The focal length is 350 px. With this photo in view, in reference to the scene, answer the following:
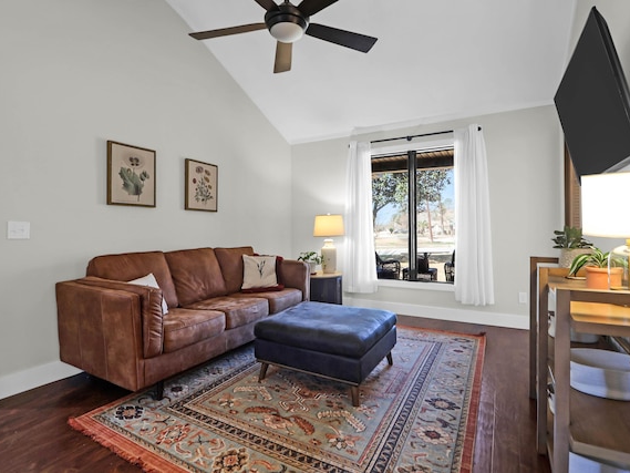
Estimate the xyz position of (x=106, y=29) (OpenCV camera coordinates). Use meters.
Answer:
(-1.75, -1.73, 2.85)

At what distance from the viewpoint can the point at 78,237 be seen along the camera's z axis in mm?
2668

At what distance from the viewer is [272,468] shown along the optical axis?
158cm

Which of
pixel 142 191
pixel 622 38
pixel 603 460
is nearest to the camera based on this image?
pixel 603 460

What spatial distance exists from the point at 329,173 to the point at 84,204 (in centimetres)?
314

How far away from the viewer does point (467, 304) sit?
13.4ft

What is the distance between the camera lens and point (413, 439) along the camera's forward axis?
71.6 inches

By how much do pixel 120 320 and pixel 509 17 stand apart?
12.4 ft

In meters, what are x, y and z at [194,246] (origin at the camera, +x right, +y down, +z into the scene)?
(-1.31, 0.11, 3.72)

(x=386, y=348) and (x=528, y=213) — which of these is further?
(x=528, y=213)

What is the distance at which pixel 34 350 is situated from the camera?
2.41m

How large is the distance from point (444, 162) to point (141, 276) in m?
3.69

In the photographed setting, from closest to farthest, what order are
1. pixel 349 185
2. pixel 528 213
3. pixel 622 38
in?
pixel 622 38, pixel 528 213, pixel 349 185

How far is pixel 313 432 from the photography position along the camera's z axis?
186cm

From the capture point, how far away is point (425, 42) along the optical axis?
3.34 metres

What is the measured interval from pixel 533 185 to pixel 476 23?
1.78m

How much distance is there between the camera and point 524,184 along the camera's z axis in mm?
3874

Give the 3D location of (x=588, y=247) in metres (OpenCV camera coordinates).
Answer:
(1.60, 0.06, 2.08)

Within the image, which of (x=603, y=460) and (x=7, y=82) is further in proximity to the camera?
(x=7, y=82)

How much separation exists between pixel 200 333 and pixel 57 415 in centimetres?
92

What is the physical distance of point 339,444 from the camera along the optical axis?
176 centimetres

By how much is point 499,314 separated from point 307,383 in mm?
2656

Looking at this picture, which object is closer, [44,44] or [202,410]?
[202,410]
